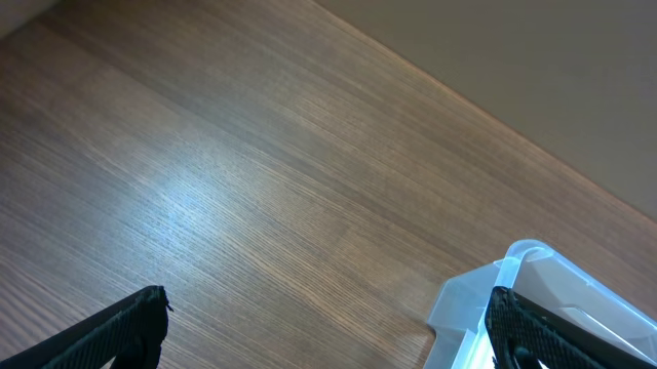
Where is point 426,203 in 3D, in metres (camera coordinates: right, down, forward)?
(0.124, 0.023, 0.430)

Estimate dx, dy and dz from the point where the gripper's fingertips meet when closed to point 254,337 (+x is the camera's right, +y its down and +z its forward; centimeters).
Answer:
(-7.6, 12.1, 24.2)

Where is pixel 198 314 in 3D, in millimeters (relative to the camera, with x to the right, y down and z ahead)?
(-132, 130, 334)

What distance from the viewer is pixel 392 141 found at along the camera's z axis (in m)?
0.453

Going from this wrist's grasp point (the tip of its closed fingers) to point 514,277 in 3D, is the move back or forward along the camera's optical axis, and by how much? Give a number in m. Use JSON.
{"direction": "forward", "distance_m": 0.175}

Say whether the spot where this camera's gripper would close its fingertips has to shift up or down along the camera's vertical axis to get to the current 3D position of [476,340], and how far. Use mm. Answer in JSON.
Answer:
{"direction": "down", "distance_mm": 86}

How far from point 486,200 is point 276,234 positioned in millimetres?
283

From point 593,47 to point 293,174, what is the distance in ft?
1.194

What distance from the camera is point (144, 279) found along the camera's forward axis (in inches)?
13.20

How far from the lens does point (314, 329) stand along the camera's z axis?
0.351 m

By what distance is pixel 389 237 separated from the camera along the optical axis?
404mm

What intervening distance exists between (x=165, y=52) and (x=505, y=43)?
43.3 centimetres

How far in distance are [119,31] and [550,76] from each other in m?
0.554

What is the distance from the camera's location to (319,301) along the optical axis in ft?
1.186

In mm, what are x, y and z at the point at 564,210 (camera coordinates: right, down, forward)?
(333, 36, 470)

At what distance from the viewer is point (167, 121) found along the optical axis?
400mm

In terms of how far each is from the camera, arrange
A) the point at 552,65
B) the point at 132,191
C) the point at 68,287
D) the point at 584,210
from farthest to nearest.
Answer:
the point at 584,210
the point at 552,65
the point at 132,191
the point at 68,287

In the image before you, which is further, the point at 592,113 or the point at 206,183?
the point at 592,113

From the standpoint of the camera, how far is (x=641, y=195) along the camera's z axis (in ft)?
1.563

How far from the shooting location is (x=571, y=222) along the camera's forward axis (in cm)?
46.5

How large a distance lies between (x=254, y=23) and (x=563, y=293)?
1.642 feet

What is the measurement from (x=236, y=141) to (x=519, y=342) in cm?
37.7

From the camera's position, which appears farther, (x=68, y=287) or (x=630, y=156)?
(x=630, y=156)

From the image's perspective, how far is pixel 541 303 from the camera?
0.342 m

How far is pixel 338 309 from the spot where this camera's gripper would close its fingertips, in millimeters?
286

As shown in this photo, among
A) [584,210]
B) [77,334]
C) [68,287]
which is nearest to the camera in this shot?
[77,334]

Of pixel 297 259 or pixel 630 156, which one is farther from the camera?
pixel 630 156
